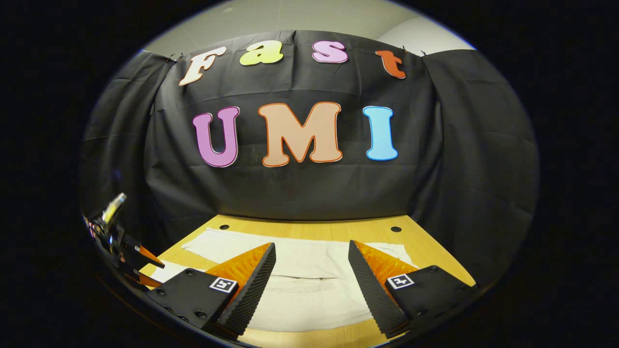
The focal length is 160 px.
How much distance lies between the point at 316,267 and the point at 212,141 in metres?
0.632

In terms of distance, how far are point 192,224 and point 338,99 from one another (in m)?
0.911

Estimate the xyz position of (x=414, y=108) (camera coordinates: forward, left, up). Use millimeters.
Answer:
(497, -457, 349)

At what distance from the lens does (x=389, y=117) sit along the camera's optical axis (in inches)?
20.02

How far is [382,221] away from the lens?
0.612 meters

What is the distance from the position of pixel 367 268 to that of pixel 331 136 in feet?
1.629

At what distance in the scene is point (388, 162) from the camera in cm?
55.2

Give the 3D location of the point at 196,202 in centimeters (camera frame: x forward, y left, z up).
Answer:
(58.1, 54.1, -13.2)

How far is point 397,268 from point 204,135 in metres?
0.706

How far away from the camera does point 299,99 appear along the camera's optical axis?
492 mm

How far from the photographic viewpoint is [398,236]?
1.611ft

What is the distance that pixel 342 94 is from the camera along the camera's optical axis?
0.492m

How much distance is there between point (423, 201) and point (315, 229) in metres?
0.548

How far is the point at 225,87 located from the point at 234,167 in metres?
0.401

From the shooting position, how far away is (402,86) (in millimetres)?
481

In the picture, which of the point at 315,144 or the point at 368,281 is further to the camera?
the point at 315,144

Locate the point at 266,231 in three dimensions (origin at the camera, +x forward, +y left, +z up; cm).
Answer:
(56.3, 17.3, -24.1)

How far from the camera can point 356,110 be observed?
0.503 meters

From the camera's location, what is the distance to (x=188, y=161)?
1.719 feet

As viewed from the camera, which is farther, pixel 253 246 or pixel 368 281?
pixel 253 246

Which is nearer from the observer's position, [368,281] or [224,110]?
[368,281]
